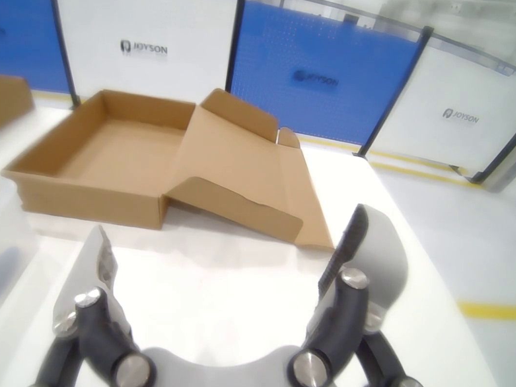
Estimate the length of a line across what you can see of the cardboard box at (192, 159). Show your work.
Real span ≈ 49.0 cm
Endpoints: (39, 142), (308, 173)
Apparent span = √((308 - 39)² + (173 - 142)²) = 271 px
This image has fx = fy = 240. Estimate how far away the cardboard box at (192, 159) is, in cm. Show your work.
Depth = focal length × real span / apparent span = 240 × 49.0 / 271 = 43.4 cm
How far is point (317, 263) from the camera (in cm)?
34.1
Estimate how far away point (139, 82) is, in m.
2.18
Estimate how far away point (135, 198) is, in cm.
30.1
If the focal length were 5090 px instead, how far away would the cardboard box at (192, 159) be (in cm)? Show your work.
Depth = focal length × real span / apparent span = 5090 × 49.0 / 271 = 920.3 cm
